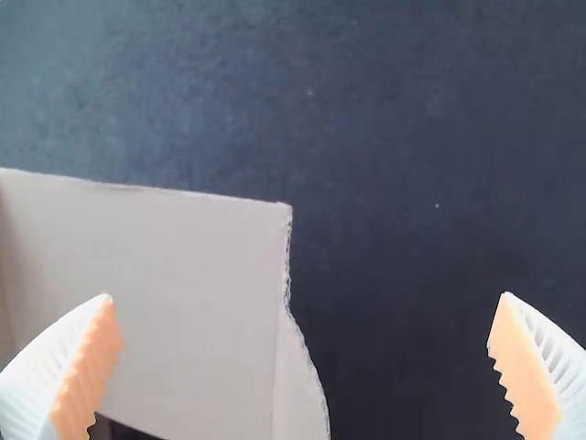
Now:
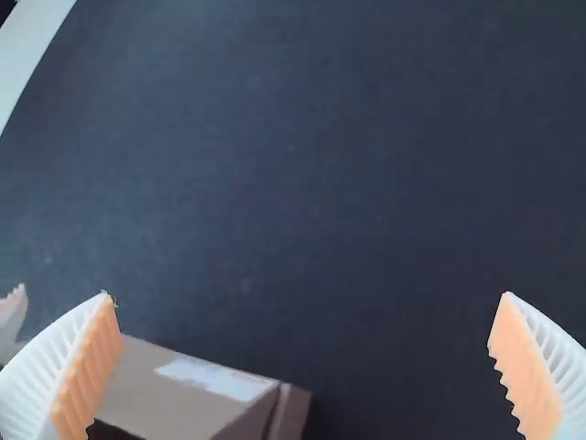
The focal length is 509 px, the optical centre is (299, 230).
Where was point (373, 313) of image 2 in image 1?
[416, 342]
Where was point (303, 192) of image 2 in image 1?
[323, 158]
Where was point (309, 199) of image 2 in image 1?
[330, 168]
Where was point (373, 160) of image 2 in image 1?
[421, 116]
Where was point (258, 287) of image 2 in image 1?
hidden
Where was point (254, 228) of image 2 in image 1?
hidden
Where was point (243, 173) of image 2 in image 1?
[237, 126]
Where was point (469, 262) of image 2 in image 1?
[546, 276]
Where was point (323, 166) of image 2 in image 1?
[352, 120]
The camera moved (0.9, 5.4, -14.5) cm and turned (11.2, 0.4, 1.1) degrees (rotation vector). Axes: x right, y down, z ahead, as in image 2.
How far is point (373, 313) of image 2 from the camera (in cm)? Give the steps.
Same point in image 1: (416, 342)
Lens distortion: too large to triangulate
Depth ~ 42.6 cm
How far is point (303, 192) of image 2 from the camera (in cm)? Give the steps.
Same point in image 1: (323, 158)
Lens distortion: small
With the camera's turn undone = (323, 158) rotated by (-11.2, -0.4, -1.1) degrees = (319, 258)
Parallax in y = 258 - 192 = 66 px
Pixels from centre = 258 - 230 = 28 px
Depth = (focal length * move down - pixels from centre * move ahead) / parallax = (509 * 5.4 - 28 * (-14.5)) / 66 = (2748.6 - (-406)) / 66 = 3154.6 / 66 = 47.8 cm
